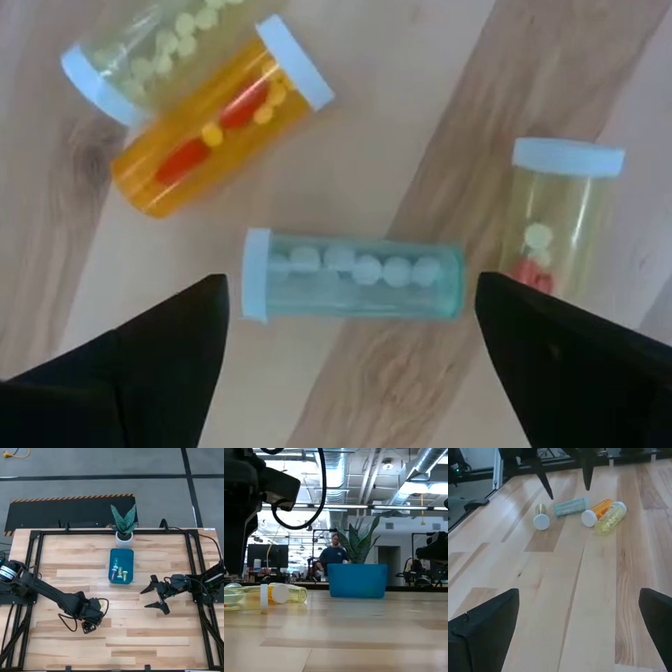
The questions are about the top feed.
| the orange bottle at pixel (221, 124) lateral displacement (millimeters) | left by 37 |
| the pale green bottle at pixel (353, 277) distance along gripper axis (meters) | 0.02 |
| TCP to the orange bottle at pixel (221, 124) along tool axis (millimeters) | 32 |
